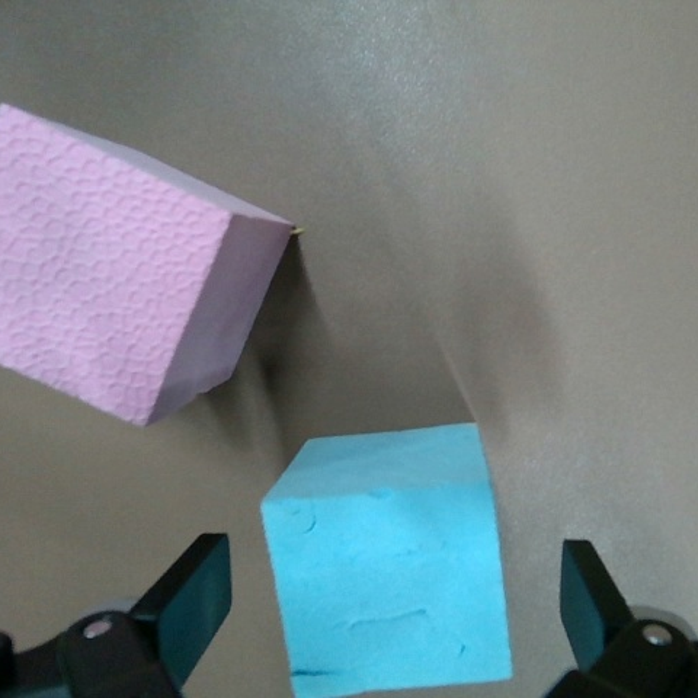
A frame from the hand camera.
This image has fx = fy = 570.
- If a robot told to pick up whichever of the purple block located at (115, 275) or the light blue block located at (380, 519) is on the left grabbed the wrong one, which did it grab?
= the light blue block
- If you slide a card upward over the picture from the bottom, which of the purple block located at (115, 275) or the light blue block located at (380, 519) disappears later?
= the purple block
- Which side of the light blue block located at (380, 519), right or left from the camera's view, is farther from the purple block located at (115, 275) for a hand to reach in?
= right
